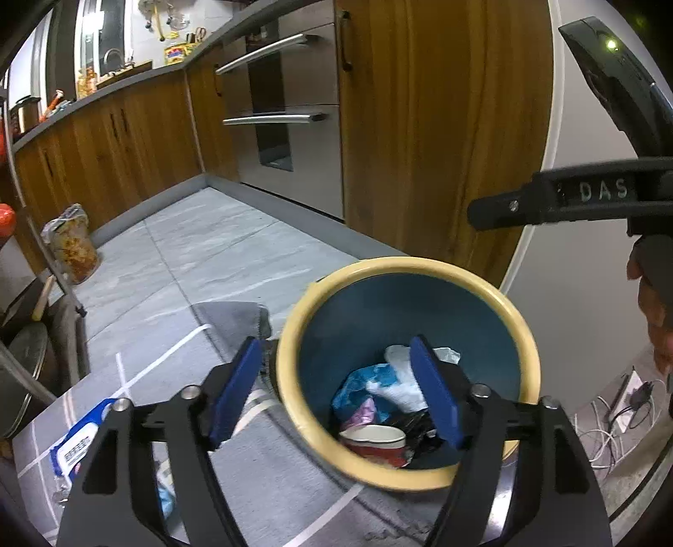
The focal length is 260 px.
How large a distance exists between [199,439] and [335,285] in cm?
23.9

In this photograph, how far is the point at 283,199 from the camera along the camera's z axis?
854 millimetres

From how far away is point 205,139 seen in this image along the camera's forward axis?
1066 millimetres

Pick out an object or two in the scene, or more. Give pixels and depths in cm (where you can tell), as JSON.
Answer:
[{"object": "grey mat", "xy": [168, 358], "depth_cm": 24.8}, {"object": "red paper cup", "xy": [374, 440], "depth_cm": 28.2}, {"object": "blue wipes pack", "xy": [80, 442]}]

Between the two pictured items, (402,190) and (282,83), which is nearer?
(402,190)

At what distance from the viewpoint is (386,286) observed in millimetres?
320

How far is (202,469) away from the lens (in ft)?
0.135

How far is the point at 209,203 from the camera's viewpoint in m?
1.157

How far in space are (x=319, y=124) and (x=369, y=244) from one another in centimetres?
33.7

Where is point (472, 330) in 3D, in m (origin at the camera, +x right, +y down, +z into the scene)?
(0.179, 0.071, 0.295)

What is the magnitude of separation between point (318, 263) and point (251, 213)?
0.467 m

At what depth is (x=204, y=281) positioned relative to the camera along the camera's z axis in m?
0.708

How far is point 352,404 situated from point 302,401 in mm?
217

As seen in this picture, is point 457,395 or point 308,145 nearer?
point 457,395

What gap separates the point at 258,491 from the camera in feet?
0.486

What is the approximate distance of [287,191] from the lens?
2.622ft

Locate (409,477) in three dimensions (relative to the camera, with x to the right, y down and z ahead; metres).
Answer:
(0.052, 0.139, 0.132)

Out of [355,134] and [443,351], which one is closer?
[443,351]
